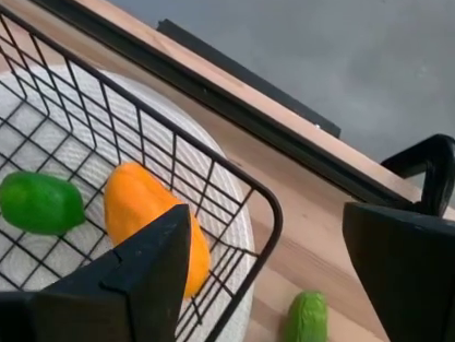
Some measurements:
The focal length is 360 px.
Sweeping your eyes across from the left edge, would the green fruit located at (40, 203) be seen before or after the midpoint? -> Before
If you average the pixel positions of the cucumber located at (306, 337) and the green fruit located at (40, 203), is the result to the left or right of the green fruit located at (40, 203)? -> Right
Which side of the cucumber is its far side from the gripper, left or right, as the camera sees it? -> Right
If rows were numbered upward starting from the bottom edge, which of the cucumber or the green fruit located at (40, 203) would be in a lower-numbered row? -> The cucumber
